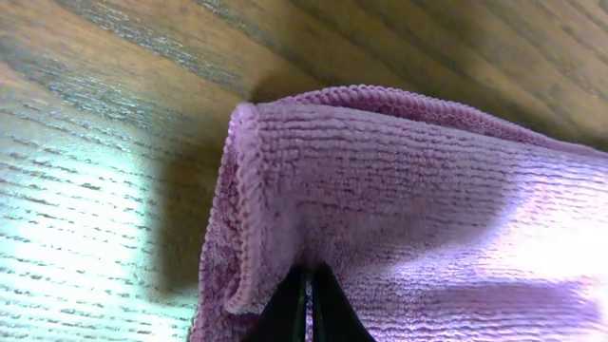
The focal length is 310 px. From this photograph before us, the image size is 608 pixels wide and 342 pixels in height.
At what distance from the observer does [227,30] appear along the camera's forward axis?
0.262ft

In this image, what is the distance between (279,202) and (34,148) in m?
0.06

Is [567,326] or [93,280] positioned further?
[567,326]

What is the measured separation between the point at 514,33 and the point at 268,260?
0.11 meters

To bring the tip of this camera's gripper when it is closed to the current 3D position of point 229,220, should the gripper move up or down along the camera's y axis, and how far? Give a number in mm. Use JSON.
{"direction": "up", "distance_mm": 21}

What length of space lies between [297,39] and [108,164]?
0.197ft

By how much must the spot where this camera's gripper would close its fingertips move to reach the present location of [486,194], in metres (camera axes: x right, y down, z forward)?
(0.058, -0.026, 0.003)

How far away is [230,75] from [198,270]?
0.188ft

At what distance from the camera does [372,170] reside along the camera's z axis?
0.279 ft

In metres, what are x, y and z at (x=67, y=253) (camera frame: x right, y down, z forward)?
(-0.064, 0.022, 0.081)

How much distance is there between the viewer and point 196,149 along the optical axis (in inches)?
3.32

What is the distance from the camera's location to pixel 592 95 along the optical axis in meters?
0.12

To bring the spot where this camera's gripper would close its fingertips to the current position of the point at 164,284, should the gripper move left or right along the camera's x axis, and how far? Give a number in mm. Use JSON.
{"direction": "left", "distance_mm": 41}

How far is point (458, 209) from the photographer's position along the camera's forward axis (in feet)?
0.32

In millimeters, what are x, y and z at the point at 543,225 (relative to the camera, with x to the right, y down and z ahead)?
(84, 19, 108)

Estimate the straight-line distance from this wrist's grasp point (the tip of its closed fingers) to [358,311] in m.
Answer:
0.02

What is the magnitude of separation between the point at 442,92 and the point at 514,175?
3.6 cm

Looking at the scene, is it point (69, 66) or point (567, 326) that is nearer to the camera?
point (69, 66)

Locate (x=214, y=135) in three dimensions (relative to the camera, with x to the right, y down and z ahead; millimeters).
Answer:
(-25, -10, 85)

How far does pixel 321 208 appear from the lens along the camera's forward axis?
8.4 cm

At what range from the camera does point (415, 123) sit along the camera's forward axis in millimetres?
90

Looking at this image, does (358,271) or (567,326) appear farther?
(567,326)

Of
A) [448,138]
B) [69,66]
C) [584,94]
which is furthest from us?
[584,94]

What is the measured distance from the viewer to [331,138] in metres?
0.08

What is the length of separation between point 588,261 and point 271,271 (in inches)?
5.22

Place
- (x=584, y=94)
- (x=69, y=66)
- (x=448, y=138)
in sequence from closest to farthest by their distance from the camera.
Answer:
1. (x=69, y=66)
2. (x=448, y=138)
3. (x=584, y=94)

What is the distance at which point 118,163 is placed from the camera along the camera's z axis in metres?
0.08
